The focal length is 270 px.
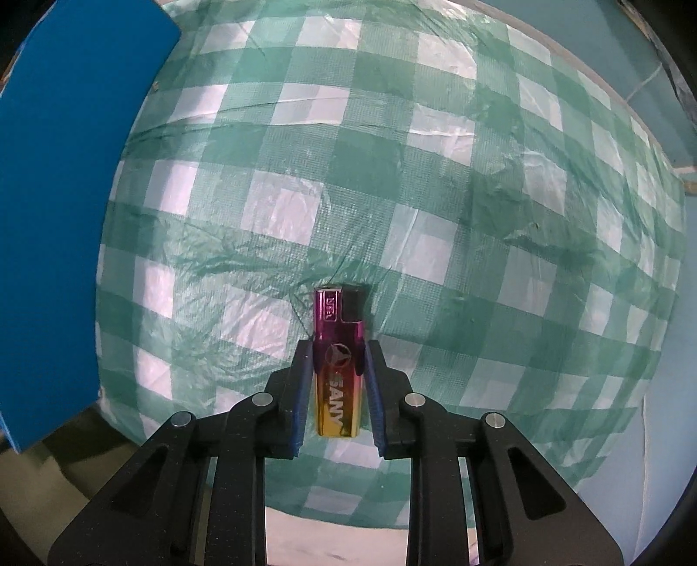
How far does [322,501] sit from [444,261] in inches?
6.13

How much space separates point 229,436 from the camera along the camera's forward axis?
0.058 meters

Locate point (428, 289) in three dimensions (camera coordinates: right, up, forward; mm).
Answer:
(38, -3, 108)

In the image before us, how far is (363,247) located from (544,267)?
8.9 centimetres

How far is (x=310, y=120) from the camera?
104mm

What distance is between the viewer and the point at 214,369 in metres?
0.120

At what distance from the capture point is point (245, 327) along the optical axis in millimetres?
116

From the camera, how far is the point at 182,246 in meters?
0.114

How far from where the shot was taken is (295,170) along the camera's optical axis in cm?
10.7

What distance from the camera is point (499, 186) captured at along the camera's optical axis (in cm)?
9.9

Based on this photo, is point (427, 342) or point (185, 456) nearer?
point (185, 456)

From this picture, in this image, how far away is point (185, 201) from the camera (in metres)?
0.112

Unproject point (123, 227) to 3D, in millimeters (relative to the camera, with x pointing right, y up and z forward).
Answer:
(-123, 31, 116)

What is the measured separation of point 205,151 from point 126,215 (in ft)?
0.203

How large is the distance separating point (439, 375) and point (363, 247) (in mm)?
68

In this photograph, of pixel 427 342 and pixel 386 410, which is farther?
pixel 427 342

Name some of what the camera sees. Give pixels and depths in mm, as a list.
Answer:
- pink-to-gold lighter (339, 362): 108 mm
- green checked tablecloth (435, 196): 103 mm

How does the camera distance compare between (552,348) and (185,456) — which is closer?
(185,456)
